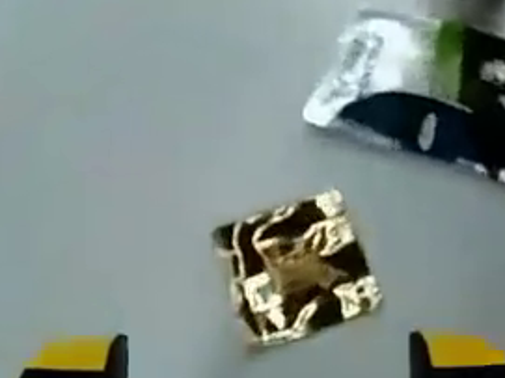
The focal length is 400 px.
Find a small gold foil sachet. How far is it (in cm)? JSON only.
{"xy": [300, 282], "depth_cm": 16.7}
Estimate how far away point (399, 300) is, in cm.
15.6
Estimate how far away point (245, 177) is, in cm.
19.8
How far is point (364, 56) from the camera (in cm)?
23.1
